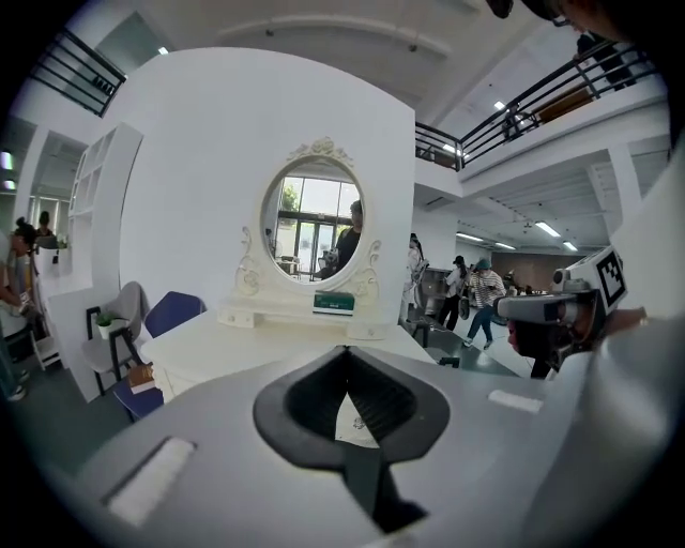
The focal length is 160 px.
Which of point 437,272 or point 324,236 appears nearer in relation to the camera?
point 324,236

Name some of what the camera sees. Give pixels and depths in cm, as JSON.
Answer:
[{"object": "tabletop", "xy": [224, 339], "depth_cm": 45.9}]

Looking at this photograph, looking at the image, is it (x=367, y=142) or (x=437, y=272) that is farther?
(x=437, y=272)

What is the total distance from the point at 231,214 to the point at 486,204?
13.394 ft

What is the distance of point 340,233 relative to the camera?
0.698 metres

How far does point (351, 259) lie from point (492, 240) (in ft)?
19.262

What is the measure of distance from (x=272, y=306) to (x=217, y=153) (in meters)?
0.812

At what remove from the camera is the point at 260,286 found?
0.661m

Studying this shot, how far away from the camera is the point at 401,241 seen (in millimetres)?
732

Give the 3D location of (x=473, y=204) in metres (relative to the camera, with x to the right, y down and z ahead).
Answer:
(2.678, -1.424, 2.656)

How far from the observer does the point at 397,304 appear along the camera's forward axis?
76.6 cm

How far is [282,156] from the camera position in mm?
607

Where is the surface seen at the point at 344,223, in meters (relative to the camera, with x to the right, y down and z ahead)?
(0.002, -0.223, 0.691)

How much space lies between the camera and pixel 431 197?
9.335ft

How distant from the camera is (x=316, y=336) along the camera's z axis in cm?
60.4

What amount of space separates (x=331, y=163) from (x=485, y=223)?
537.8 centimetres

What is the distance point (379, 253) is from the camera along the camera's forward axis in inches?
28.12
